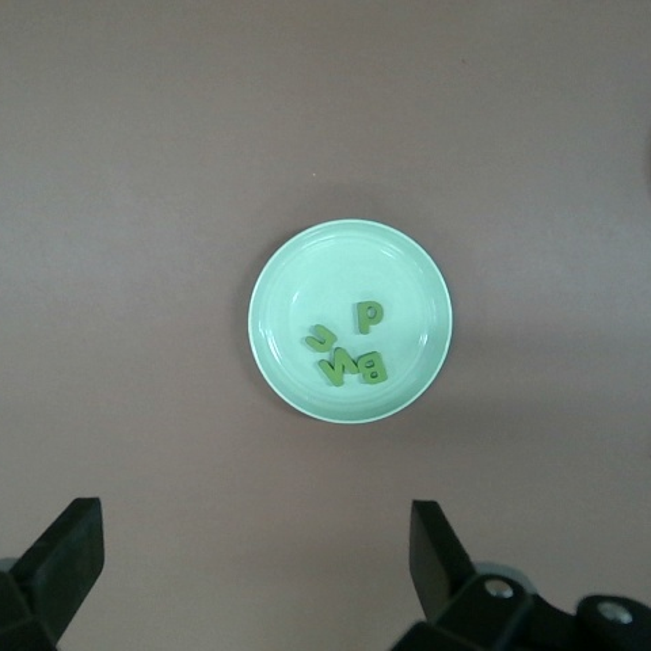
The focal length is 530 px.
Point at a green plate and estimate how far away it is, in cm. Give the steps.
Location: (343, 267)
Endpoints: (248, 321), (450, 321)
Apparent span = 450 − 248 = 202 px
Physical span ≈ 19.8 cm
Depth = focal length × physical span / apparent span = 530 × 19.8 / 202 = 52.0 cm
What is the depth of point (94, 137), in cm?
51.5
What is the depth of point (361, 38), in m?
0.517
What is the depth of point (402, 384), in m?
0.535
